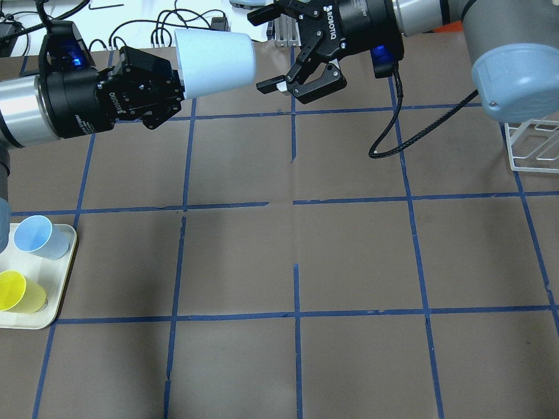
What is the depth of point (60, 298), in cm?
82.3
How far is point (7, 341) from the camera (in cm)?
79.5
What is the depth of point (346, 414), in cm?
70.8
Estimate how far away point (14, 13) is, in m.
1.30
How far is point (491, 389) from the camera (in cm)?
71.7
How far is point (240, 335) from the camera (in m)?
0.77
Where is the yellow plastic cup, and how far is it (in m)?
(7, 290), 0.796 m
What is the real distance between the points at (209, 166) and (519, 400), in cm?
76.2
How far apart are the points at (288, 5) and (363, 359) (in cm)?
59.5
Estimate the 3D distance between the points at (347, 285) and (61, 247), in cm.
59.1
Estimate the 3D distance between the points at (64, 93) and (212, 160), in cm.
51.0
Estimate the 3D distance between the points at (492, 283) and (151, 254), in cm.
69.0
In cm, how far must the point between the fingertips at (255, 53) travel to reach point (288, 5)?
6.7
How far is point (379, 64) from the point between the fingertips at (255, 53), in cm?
15.4
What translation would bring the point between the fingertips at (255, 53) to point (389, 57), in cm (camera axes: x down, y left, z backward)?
0.5, -16.6, 0.1
